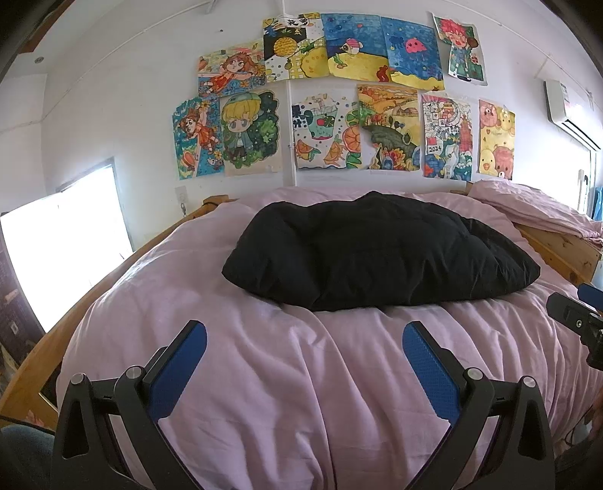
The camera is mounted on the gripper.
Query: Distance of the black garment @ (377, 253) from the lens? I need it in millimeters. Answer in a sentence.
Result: The black garment @ (377, 253) sits about 292 mm away.
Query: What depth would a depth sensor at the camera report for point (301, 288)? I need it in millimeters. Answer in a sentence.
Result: It's about 284 mm away.
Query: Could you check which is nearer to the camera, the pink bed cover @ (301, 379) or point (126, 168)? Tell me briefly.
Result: Going with the pink bed cover @ (301, 379).
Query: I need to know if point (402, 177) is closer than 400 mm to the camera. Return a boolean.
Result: False
